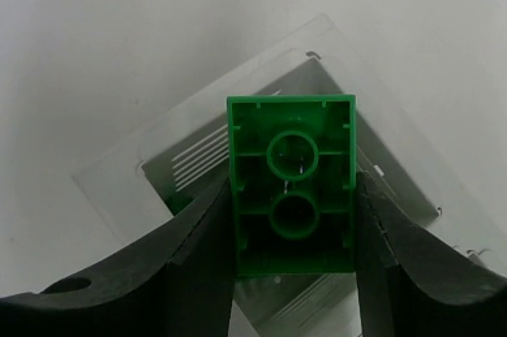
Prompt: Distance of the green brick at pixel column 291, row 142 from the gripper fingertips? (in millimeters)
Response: 19 mm

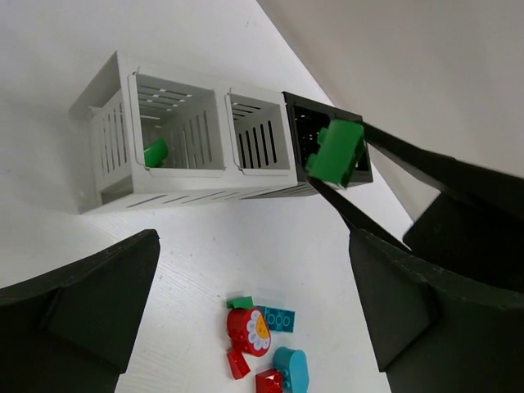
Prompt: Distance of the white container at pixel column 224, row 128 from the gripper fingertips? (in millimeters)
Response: 167 mm

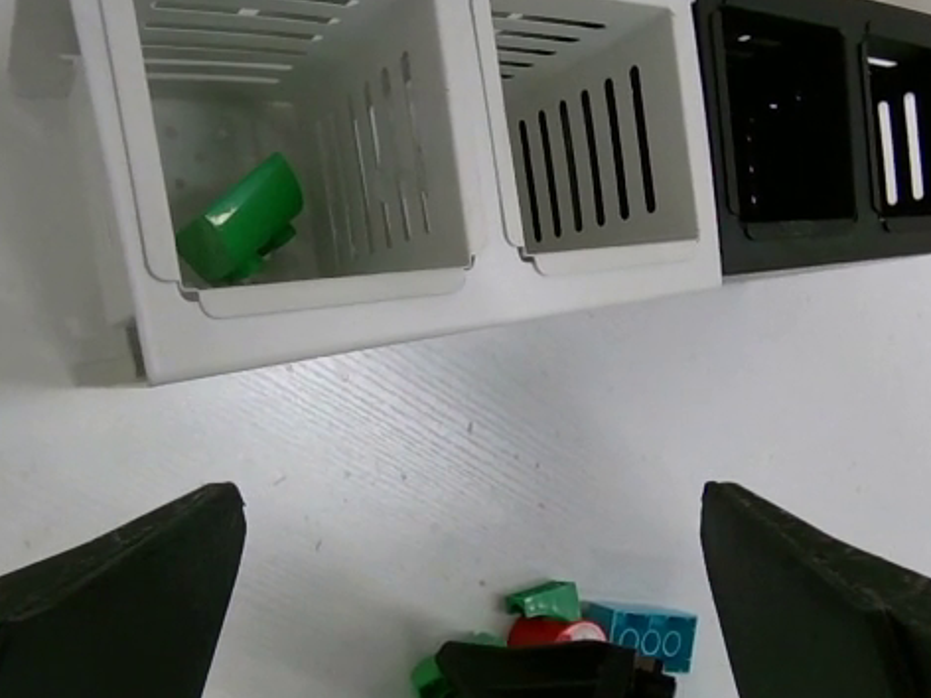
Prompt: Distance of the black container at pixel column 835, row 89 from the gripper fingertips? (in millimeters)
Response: 259 mm

